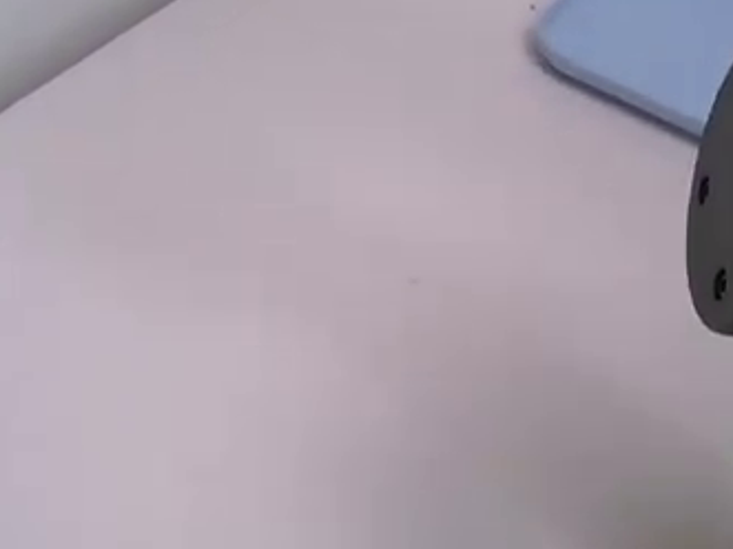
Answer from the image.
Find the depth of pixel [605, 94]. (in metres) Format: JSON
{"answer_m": 0.486}
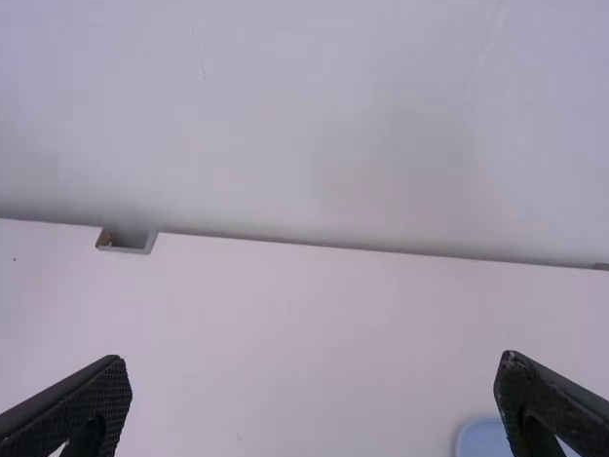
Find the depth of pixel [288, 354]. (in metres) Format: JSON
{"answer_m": 0.371}
